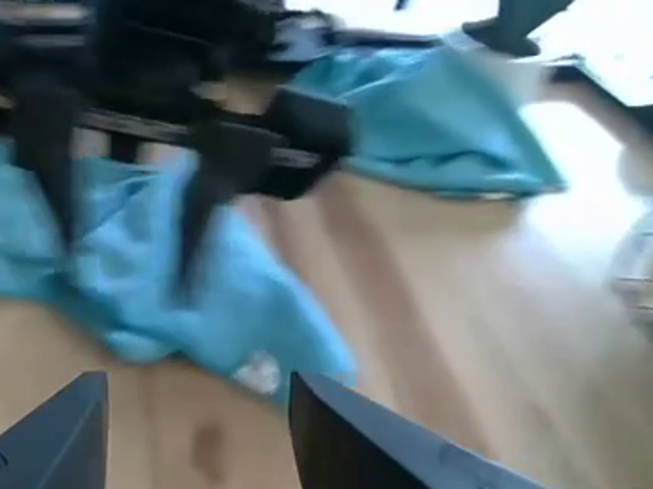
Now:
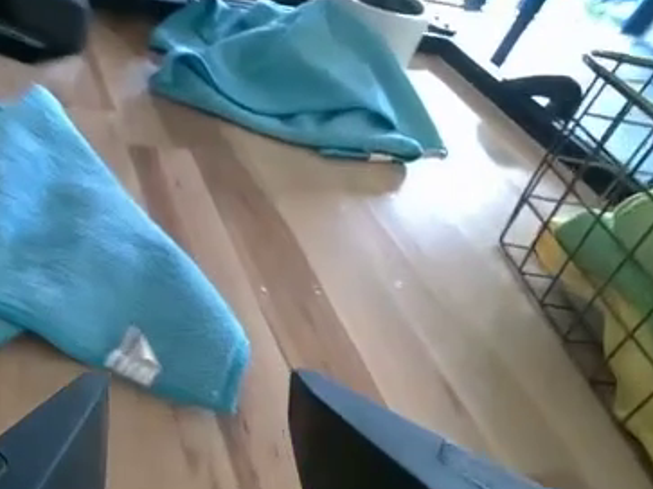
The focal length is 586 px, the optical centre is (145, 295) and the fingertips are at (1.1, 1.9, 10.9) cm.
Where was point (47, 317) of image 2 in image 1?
[192, 339]
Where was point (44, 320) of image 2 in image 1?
[189, 342]
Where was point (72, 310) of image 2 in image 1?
[210, 334]
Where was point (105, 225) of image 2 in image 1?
[237, 267]
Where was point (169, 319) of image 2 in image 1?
[286, 342]
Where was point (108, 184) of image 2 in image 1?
[243, 232]
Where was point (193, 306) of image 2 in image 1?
[304, 332]
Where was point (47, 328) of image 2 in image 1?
[192, 348]
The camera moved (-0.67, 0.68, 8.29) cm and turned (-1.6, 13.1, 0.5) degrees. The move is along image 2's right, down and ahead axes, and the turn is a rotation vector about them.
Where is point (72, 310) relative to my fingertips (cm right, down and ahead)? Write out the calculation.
Same point in image 1: (210, 334)
Lens distortion: small
With the camera's turn undone = (210, 334) rotated by (1.6, -13.1, -0.5) degrees = (76, 318)
Parallax in y = 318 - 310 = 8 px, too small to triangulate
Depth by eye ≈ 26.0 cm
Right of the camera = (x - centre x) · depth / focal length = (72 - 145) · 26.0 / 586 = -3.2 cm
Down from the camera = (y - centre y) · depth / focal length = (310 - 295) · 26.0 / 586 = 0.7 cm
Offset = (right, down, depth) - fingertips = (-3.2, 0.7, 26.0) - (1.1, 1.9, 10.9) = (-4.3, -1.2, 15.1) cm
Between the fingers? no
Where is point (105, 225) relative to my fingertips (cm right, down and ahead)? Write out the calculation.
Same point in image 1: (237, 267)
Lens distortion: small
With the camera's turn undone = (237, 267) rotated by (1.6, -13.1, -0.5) degrees = (102, 251)
Parallax in y = 251 - 225 = 26 px
Pixels from centre = 251 - 295 = -44 px
Depth = (focal length · move down - pixels from centre · move ahead) / parallax = (586 · 0.68 - (-44) · 8.29) / 26 = (398.48 - (-364.76)) / 26 = 763.24 / 26 = 29.4 cm
Right of the camera = (x - centre x) · depth / focal length = (105 - 145) · 29.4 / 586 = -2.0 cm
Down from the camera = (y - centre y) · depth / focal length = (225 - 295) · 29.4 / 586 = -3.5 cm
Offset = (right, down, depth) - fingertips = (-2.0, -3.5, 29.4) - (1.1, 1.9, 10.9) = (-3.1, -5.4, 18.5) cm
Between the fingers? no
